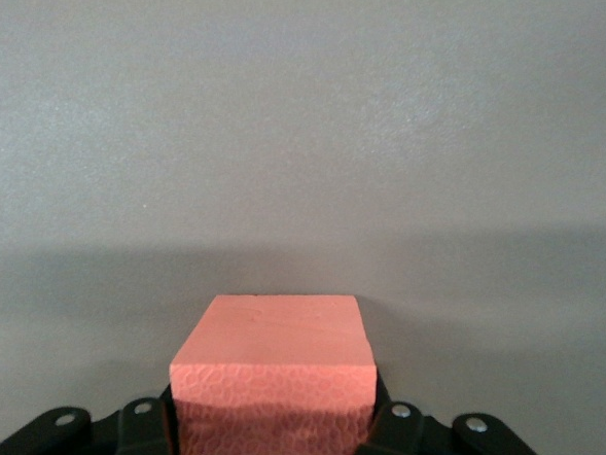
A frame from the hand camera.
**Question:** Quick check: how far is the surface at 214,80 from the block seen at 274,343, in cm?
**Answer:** Approx. 10.7 centimeters.

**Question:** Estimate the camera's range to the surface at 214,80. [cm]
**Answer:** Approx. 16.3 centimeters.

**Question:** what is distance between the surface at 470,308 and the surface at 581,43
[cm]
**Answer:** Approx. 11.8 centimeters.

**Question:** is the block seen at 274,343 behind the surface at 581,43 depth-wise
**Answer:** No.

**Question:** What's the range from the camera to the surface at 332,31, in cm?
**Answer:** Approx. 16.1 centimeters.

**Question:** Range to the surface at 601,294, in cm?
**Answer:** Approx. 17.0 centimeters.

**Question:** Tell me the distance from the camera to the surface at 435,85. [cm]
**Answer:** Approx. 16.3 centimeters.

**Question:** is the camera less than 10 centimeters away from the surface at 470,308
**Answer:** No.

